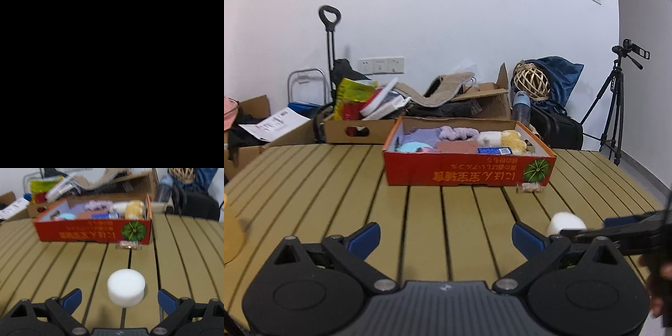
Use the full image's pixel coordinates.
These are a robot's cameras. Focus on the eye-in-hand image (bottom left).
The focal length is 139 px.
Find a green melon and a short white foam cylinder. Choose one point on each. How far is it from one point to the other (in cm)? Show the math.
Green melon: at (133, 231), depth ~ 32.1 cm
Short white foam cylinder: at (126, 289), depth ~ 20.2 cm
Gap across the image ~ 11.1 cm
Depth gap = 32.1 - 20.2 = 11.9 cm
Distance = sqrt(gap across the image**2 + depth gap**2) = sqrt(11.1**2 + 11.9**2) = 16.3 cm
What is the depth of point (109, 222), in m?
0.313
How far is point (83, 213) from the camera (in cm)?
43.6
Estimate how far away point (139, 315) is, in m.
0.201
